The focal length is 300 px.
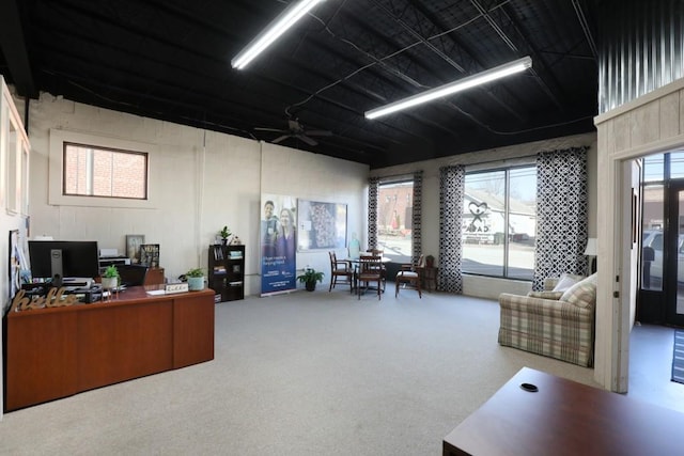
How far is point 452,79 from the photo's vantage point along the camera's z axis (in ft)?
14.8

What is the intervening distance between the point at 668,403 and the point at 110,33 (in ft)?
21.7

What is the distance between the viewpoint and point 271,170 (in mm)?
7012

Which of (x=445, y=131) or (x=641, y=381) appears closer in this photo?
(x=641, y=381)

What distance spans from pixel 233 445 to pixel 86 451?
3.06 feet

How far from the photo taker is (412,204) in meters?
8.08

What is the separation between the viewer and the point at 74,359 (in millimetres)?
2650

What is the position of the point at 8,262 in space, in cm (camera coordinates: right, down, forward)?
(-289, 30, 264)

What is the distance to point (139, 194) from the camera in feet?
17.7

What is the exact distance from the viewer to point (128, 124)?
5.25 metres

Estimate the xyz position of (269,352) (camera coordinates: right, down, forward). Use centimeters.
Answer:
(-84, 146, 356)

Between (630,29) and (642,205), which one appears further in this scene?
(642,205)

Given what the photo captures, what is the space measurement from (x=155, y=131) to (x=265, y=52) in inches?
117

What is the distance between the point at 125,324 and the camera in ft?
9.55

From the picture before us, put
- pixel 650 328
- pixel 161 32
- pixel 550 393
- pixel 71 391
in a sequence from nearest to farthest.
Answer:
pixel 550 393, pixel 71 391, pixel 161 32, pixel 650 328

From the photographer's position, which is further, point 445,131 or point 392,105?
point 445,131

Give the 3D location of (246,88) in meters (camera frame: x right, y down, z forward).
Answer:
(-1.50, -2.20, 4.79)

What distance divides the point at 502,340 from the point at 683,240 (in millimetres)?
3466

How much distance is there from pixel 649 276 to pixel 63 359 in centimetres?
777

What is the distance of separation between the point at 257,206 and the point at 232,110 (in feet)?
6.80

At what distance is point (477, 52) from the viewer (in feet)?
12.9

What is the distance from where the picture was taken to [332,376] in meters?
3.02

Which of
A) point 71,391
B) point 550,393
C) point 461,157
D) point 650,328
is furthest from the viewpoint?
point 461,157
